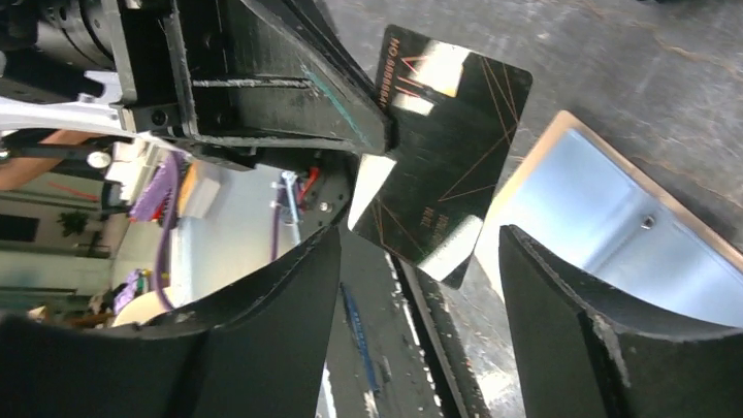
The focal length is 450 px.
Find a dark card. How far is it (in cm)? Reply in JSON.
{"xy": [453, 93], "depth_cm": 14.4}
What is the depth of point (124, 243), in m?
5.759
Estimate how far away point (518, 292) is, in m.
0.118
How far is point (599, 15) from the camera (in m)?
0.258
